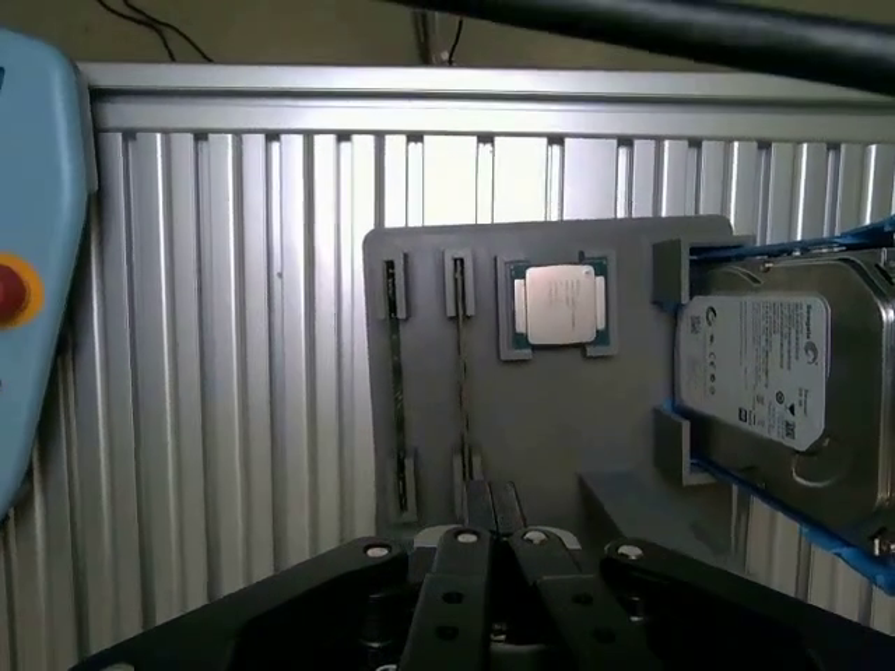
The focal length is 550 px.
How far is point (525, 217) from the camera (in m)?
0.311
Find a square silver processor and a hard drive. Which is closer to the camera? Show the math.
Square silver processor: pixel (555, 302), depth ≈ 29.5 cm
Hard drive: pixel (783, 371), depth ≈ 21.3 cm
Compare the depths: 21.3 < 29.5
Closer: hard drive
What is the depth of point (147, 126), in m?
0.305
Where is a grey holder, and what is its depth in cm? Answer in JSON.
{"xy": [560, 434], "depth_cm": 31.5}
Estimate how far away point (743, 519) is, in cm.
33.2
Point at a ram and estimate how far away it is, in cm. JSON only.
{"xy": [460, 371], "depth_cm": 31.0}
